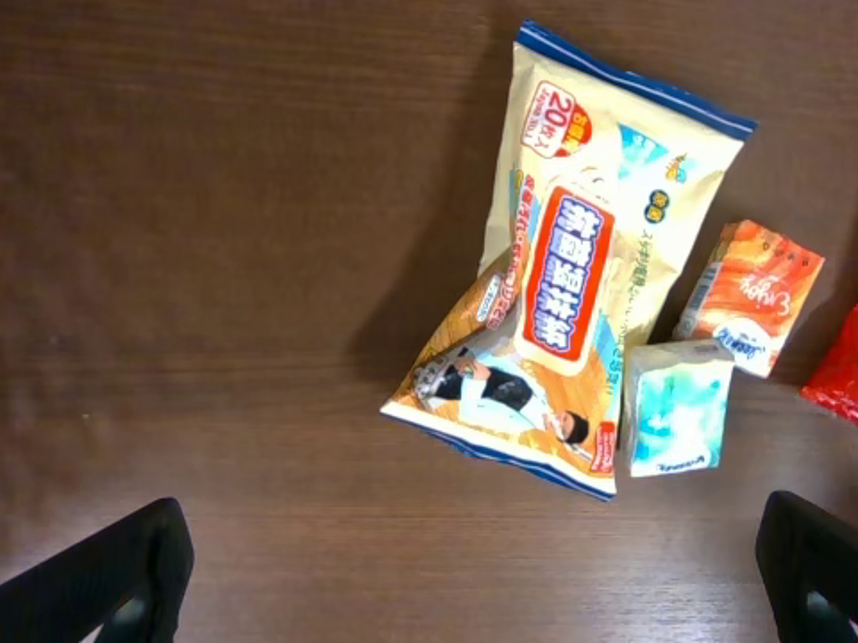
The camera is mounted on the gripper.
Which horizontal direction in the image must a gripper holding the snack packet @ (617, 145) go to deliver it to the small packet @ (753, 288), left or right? Right
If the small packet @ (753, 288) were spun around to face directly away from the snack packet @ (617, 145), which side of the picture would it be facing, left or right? Right
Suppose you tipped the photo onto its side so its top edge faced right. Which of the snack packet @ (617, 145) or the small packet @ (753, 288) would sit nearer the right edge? The snack packet
